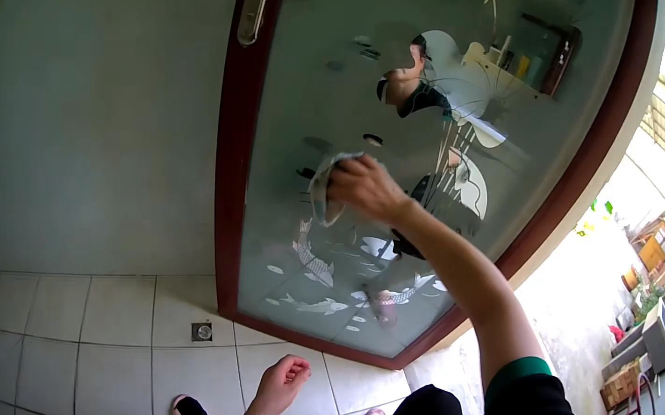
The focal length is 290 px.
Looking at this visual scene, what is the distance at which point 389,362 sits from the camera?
96.3cm

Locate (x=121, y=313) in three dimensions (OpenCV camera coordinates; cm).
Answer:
(-77.4, 37.1, 78.7)

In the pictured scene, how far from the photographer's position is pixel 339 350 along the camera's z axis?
979 mm

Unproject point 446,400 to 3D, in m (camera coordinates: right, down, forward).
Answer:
(0.269, 0.423, 0.502)

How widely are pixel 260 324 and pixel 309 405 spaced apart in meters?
0.355

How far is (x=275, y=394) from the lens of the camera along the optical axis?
377 millimetres

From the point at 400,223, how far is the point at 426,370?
2.713 ft

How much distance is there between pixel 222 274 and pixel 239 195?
0.310 m

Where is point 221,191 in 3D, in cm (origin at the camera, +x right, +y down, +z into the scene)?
(-24.3, -3.9, 60.0)

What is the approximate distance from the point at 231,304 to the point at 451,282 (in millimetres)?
745

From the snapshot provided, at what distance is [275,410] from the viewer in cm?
35.8

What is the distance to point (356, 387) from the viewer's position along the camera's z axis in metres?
0.892

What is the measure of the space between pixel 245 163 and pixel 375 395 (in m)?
0.902

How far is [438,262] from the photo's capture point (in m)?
0.404

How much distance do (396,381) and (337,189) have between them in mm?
860

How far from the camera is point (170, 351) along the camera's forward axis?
783 mm

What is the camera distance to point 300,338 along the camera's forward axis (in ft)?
3.218

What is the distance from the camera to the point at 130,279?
2.996ft
